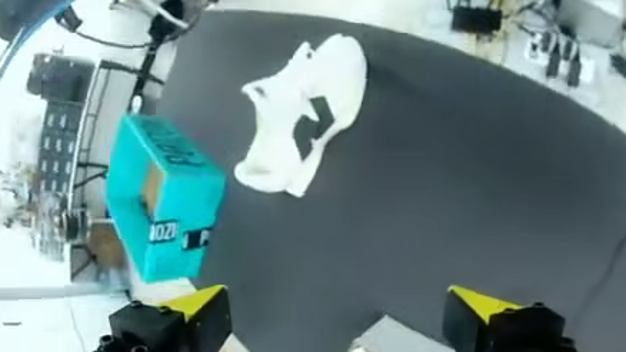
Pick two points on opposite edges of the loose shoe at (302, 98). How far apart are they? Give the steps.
True span: about 25.9 cm
Edge pixels: (294, 196), (308, 42)
Apparent span = sqrt((308 - 294)^2 + (196 - 42)^2) = 155 px
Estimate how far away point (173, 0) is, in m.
2.234
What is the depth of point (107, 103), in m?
2.381
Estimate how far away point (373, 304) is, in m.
0.445
